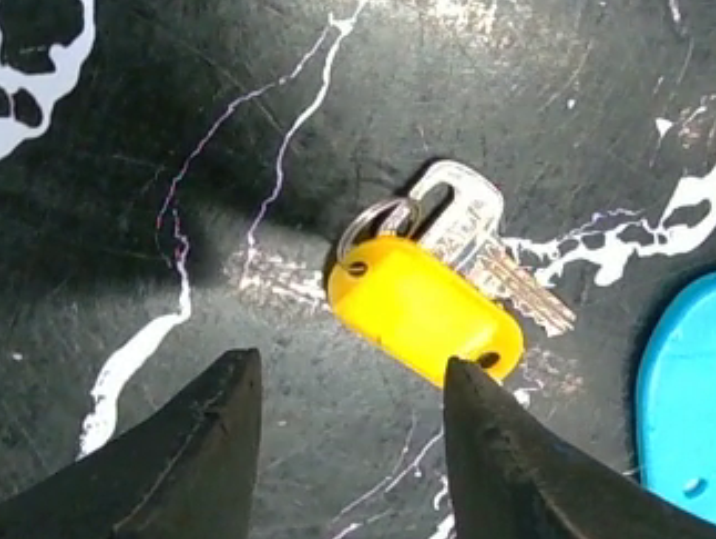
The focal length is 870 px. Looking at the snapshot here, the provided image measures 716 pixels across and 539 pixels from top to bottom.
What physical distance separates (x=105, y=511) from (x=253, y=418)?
0.055 meters

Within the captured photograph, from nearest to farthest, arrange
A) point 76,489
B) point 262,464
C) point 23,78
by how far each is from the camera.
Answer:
point 76,489 < point 23,78 < point 262,464

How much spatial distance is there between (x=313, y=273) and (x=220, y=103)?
0.127 ft

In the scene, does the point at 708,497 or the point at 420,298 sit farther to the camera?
the point at 708,497

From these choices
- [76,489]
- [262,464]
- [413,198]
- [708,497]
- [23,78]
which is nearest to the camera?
[76,489]

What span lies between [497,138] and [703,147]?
0.047m

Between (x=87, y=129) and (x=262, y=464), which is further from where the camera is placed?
(x=262, y=464)

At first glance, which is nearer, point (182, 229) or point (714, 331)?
point (182, 229)

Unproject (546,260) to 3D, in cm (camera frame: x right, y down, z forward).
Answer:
(4.0, -0.2, 18.3)

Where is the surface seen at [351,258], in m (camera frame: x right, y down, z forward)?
(-0.001, -0.002, 0.167)

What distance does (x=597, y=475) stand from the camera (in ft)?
0.303

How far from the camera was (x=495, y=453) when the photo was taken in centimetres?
9.7

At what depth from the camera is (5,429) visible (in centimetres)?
16.9

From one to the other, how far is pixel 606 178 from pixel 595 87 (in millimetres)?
20

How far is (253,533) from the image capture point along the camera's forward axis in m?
0.197

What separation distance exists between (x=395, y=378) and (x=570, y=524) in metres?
0.111

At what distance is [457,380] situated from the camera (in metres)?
0.126

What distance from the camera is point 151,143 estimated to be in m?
0.151

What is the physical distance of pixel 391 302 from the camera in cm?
17.2

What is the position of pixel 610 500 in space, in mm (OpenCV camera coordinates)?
(25, 22, 84)

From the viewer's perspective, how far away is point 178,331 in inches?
6.65

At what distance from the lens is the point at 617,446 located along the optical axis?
21.4cm

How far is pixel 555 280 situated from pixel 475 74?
0.051 metres
